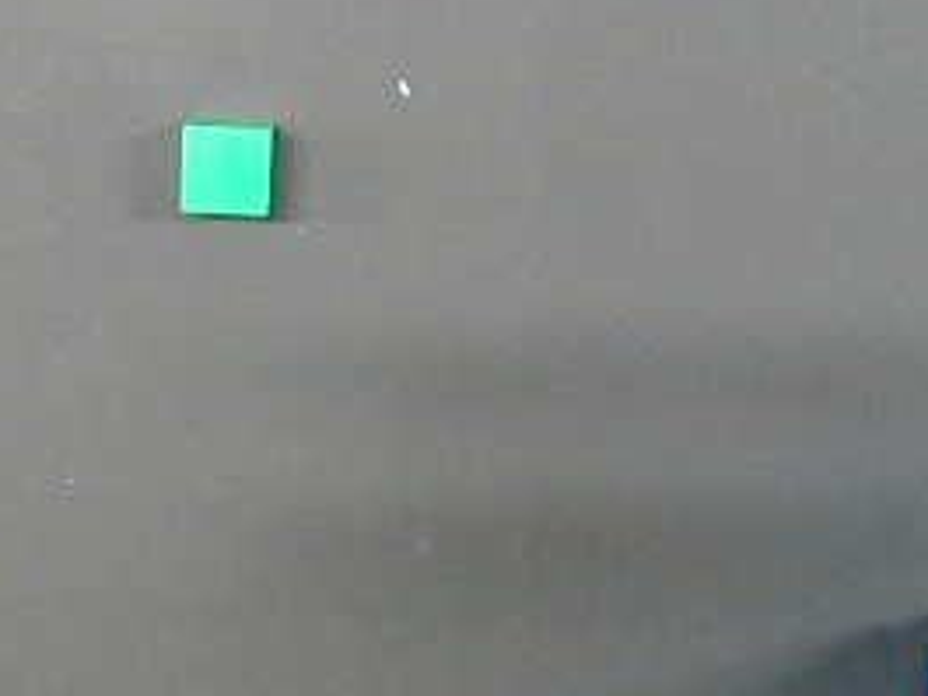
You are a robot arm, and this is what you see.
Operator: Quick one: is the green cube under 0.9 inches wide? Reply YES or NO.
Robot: NO
